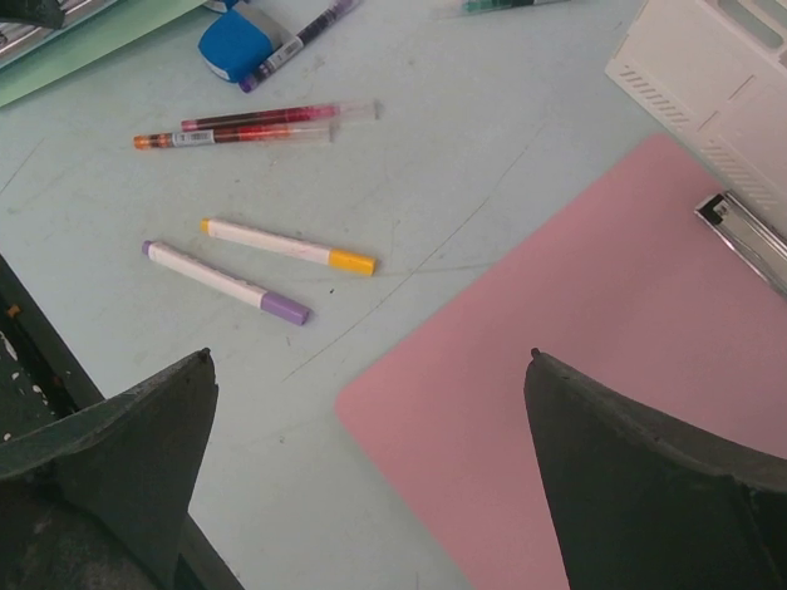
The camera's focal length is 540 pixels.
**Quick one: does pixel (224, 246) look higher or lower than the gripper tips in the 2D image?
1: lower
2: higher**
2

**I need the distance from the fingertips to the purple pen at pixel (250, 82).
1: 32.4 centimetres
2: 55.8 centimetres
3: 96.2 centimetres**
1

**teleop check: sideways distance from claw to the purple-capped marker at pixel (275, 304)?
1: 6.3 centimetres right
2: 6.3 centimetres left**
2

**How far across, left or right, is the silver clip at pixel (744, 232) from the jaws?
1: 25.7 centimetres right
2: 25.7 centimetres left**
1

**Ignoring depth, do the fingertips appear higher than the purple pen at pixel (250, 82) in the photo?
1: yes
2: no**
2

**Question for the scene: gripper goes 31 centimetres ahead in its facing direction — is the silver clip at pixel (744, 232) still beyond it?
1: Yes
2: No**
2

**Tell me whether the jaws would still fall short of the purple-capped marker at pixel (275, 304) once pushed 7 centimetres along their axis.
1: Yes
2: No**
1

